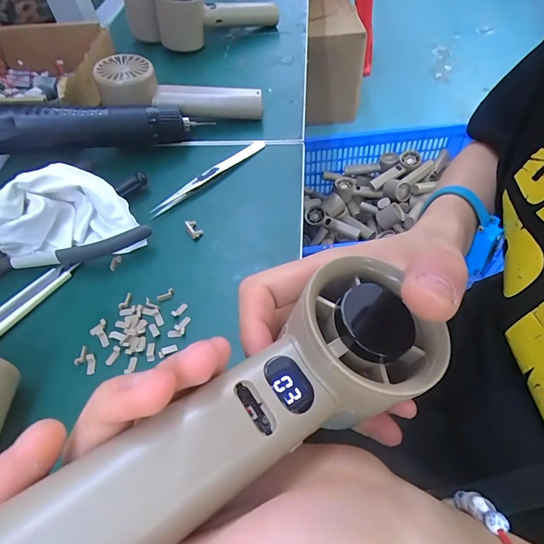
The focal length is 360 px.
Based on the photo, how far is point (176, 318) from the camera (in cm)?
25.3

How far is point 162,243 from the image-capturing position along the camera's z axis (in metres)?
0.293

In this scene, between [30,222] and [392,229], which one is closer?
[30,222]

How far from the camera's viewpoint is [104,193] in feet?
0.955

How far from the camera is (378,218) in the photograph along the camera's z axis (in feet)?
3.117

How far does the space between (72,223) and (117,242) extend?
5.1 cm

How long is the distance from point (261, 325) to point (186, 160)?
0.258m

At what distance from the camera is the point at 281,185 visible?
0.333m

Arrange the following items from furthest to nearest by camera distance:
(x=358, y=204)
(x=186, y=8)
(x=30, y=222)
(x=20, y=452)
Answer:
1. (x=358, y=204)
2. (x=186, y=8)
3. (x=30, y=222)
4. (x=20, y=452)

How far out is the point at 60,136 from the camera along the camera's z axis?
0.315m

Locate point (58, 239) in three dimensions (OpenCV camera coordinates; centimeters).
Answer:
(-17.2, -2.7, 29.5)

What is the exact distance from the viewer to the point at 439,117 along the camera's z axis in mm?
1607

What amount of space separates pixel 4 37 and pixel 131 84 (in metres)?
0.210

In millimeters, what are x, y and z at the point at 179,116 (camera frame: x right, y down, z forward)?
(-89, -149, 348)

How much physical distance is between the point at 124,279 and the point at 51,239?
0.074m

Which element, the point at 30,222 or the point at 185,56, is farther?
the point at 185,56

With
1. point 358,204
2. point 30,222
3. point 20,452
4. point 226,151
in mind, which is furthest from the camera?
point 358,204

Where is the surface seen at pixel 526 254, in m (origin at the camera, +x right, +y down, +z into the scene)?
(0.172, -0.012, 0.247)

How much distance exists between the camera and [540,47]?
0.965ft

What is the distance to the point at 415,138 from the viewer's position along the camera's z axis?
1.017 m

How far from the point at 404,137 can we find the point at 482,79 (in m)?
0.987

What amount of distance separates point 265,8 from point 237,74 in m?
0.136

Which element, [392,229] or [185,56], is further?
[392,229]
